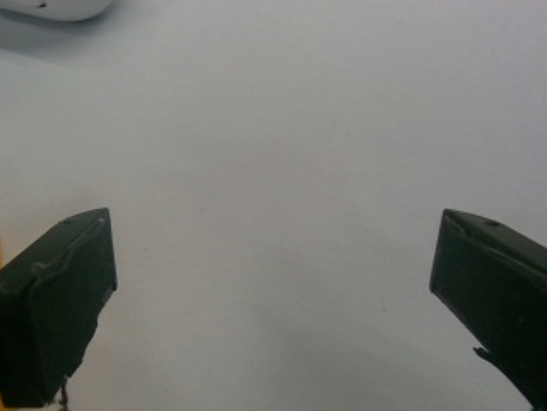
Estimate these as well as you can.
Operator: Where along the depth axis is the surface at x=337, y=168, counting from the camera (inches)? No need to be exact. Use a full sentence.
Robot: The surface at x=337, y=168 has a depth from the camera of 8 in.
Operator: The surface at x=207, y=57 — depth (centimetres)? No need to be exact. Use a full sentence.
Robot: From the lens, the surface at x=207, y=57 is about 24 cm away.
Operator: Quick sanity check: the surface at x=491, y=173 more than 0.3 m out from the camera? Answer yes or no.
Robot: No
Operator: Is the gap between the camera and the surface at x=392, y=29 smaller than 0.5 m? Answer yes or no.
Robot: Yes
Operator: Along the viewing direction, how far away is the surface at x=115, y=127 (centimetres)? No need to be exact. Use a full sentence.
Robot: The camera is separated from the surface at x=115, y=127 by 20 cm.
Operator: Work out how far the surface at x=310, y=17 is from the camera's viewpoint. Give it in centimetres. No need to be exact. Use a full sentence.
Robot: The range from the camera to the surface at x=310, y=17 is 27 cm.
